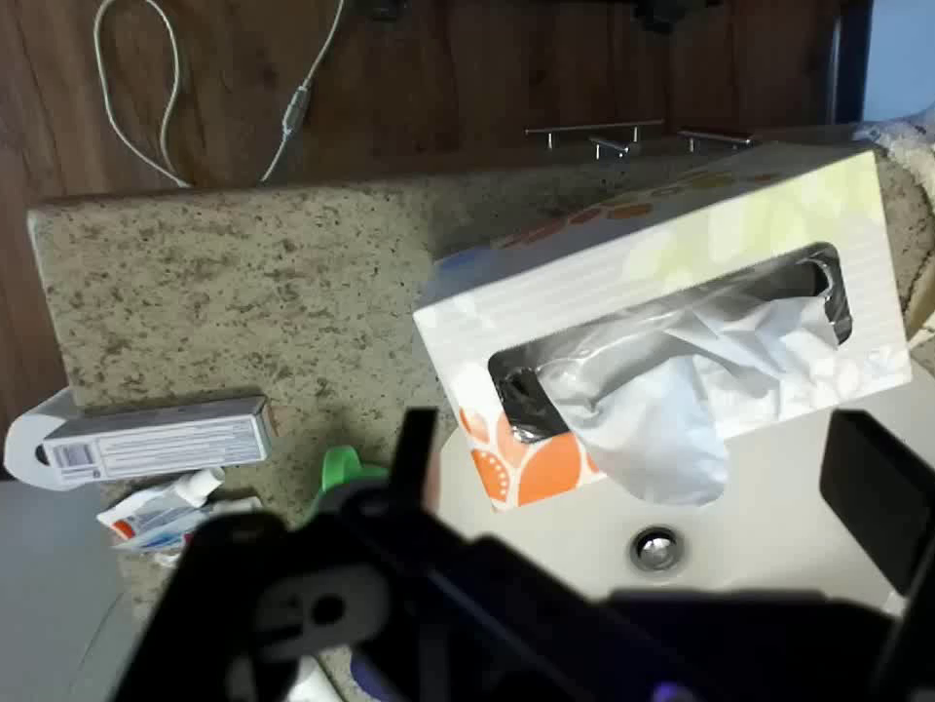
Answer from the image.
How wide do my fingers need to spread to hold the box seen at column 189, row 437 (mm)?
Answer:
43
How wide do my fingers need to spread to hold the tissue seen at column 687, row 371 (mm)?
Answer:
87
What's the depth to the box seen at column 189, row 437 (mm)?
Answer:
464
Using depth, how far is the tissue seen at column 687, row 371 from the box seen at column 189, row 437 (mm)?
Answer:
319
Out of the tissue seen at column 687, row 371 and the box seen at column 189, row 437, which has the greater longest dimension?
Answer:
box
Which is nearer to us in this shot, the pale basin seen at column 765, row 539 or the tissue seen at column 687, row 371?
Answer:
tissue
